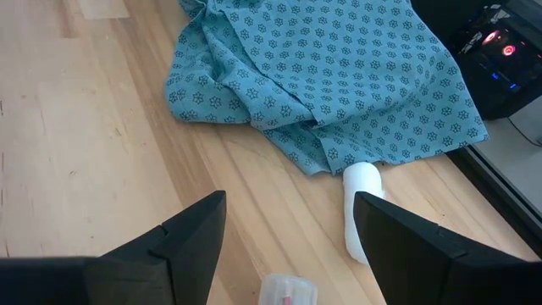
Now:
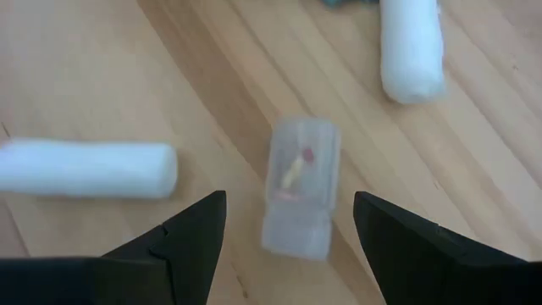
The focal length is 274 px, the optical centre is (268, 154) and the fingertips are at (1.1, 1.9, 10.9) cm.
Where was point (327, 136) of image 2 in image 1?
[307, 292]
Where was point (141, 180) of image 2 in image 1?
out of view
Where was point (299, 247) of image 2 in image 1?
out of view
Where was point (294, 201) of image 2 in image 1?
out of view
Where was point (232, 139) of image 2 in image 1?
[223, 284]
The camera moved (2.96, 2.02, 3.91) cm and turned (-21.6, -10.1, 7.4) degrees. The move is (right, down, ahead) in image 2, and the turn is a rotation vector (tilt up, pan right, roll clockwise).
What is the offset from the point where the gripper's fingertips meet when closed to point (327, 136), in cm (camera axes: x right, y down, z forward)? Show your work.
In image 1: (307, 292)
Lens distortion: small
Without the rotation = (307, 292) rotated by (21.6, 10.1, -7.4) degrees = (362, 173)
Parallax in y = 173 - 136 = 37 px
Pixels from centre = 173 - 154 = 19 px
Depth = (focal length * move down - pixels from centre * move ahead) / parallax = (274 * 2.02 - 19 * 3.91) / 37 = (553.48 - 74.29) / 37 = 479.19 / 37 = 13.0 cm
Right of the camera = (x - centre x) * depth / focal length = (327 - 268) * 13.0 / 274 = 2.8 cm
Down from the camera = (y - centre y) * depth / focal length = (136 - 154) * 13.0 / 274 = -0.9 cm
From the fingertips = (right, down, depth) - fingertips = (2.8, -0.9, 13.0) - (1.1, 1.9, 10.9) = (1.7, -2.8, 2.1) cm
Between the fingers? no
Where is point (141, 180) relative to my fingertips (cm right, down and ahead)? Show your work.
In image 1: out of view, so can't triangulate
Depth: about 12.3 cm
Right of the camera = (x - centre x) * depth / focal length = (141 - 268) * 12.3 / 274 = -5.7 cm
Down from the camera = (y - centre y) * depth / focal length = (180 - 154) * 12.3 / 274 = 1.2 cm
From the fingertips = (right, down, depth) - fingertips = (-5.7, 1.2, 12.3) - (1.1, 1.9, 10.9) = (-6.8, -0.7, 1.4) cm
Between the fingers? no
